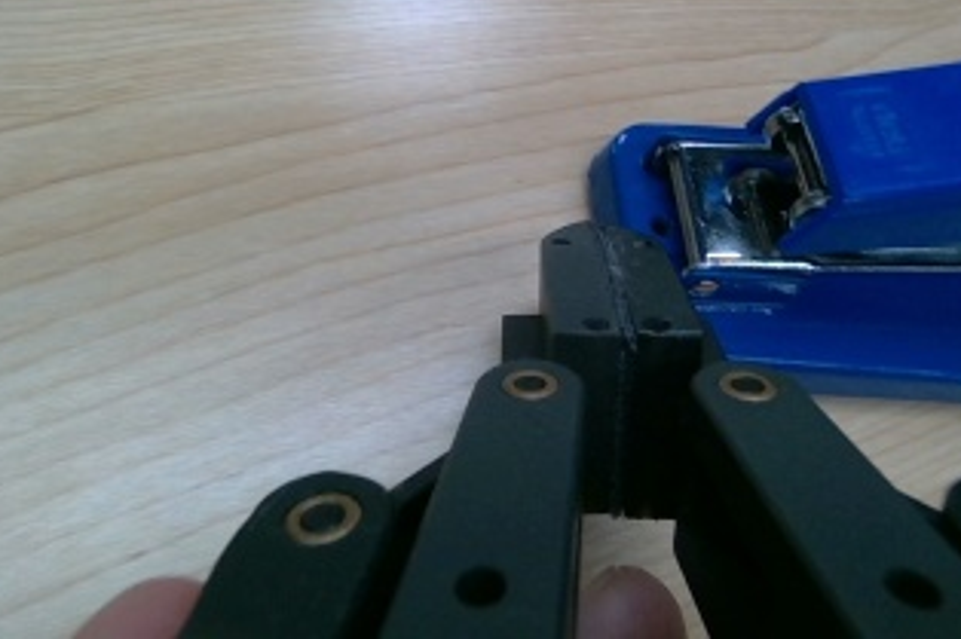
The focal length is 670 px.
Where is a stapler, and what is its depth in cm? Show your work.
Position in the image: (913, 233)
Opposite edges: (882, 74), (882, 392)
Span in the image = 392 - 74 = 318 px
Physical span ≈ 5.1 cm
Distance = focal length × physical span / span in the image = 670 × 5.1 / 318 = 10.7 cm
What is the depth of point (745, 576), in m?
0.059
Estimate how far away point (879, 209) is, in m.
0.097
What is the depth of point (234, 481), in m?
0.090
